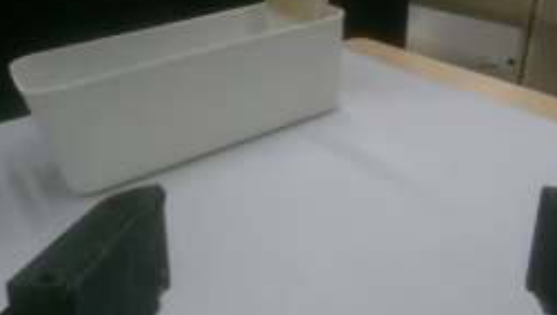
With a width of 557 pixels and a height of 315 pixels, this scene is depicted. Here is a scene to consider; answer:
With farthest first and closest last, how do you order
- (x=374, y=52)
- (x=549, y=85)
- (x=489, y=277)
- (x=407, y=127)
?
(x=549, y=85) > (x=374, y=52) > (x=407, y=127) > (x=489, y=277)

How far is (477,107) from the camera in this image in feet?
1.542

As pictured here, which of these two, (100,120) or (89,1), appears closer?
(100,120)

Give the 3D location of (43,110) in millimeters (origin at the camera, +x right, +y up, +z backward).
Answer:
(-163, 33, -346)

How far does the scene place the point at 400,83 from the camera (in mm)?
536

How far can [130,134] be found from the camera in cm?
38.1

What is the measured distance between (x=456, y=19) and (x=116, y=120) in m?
2.943

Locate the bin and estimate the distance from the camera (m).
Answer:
[169,107], 0.388 m

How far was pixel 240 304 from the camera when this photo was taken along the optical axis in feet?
0.916

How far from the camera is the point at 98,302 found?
0.070m

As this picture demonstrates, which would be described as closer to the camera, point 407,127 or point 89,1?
point 407,127

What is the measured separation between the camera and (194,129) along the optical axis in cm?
40.9

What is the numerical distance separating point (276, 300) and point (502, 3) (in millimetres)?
1776

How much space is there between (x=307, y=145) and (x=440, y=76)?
237 millimetres

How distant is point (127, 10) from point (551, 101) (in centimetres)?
82.4

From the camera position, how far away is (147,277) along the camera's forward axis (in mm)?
87

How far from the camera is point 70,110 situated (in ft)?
1.150

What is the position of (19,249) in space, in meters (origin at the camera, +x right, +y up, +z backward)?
(-0.181, -0.065, -0.343)
